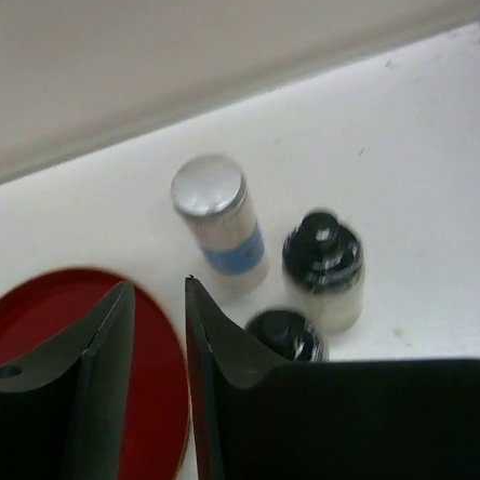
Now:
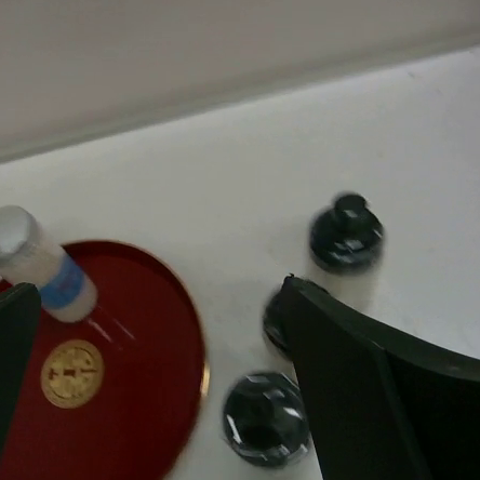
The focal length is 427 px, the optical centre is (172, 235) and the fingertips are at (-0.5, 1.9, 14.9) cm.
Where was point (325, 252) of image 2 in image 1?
[303, 274]
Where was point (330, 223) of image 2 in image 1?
[303, 244]
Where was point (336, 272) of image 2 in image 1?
[317, 294]
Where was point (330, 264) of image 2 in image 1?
[309, 286]
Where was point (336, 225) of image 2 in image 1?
[309, 246]
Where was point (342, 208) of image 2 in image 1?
[313, 228]
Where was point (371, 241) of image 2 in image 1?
[349, 259]
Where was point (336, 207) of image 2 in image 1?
[306, 228]
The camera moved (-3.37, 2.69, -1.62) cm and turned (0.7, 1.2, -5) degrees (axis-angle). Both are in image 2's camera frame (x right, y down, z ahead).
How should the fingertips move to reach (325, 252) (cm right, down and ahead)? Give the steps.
Same point in image 1: (303, 274)
Lens distortion: small
Without the rotation = (303, 274) rotated by (-0.7, -1.2, 5) degrees = (289, 290)
Parallax in y = 290 - 252 = 38 px
Pixels from centre = 290 - 235 = 55 px
Depth = (focal length * move down - pixels from centre * move ahead) / parallax = (427 * 2.69 - 55 * (-1.62)) / 38 = (1148.63 - (-89.1)) / 38 = 1237.73 / 38 = 32.6 cm
Right of the camera = (x - centre x) * depth / focal length = (325 - 172) * 32.6 / 427 = 11.7 cm
Down from the camera = (y - centre y) * depth / focal length = (252 - 235) * 32.6 / 427 = 1.3 cm
Offset = (right, down, depth) - fingertips = (11.7, 1.3, 32.6) - (-0.5, 1.9, 14.9) = (12.2, -0.6, 17.7) cm
If I closed now, would that point be between the fingertips? no
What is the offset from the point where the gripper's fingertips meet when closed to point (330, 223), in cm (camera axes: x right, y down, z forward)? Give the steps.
Same point in image 1: (303, 244)
Lens distortion: small
Without the rotation = (303, 244) rotated by (-0.7, -1.2, 5) degrees = (292, 260)
Parallax in x = 292 - 330 = -38 px
Pixels from centre = 292 - 172 = 120 px
Depth = (focal length * move right - pixels from centre * move ahead) / parallax = (427 * (-3.37) - 120 * (-1.62)) / (-38) = (-1438.99 - (-194.4)) / (-38) = -1244.59 / (-38) = 32.8 cm
Right of the camera = (x - centre x) * depth / focal length = (330 - 172) * 32.8 / 427 = 12.1 cm
Down from the camera = (y - centre y) * depth / focal length = (223 - 235) * 32.8 / 427 = -0.9 cm
Offset = (right, down, depth) - fingertips = (12.1, -0.9, 32.8) - (-0.5, 1.9, 14.9) = (12.6, -2.8, 17.9) cm
If I closed now, would that point be between the fingertips? no
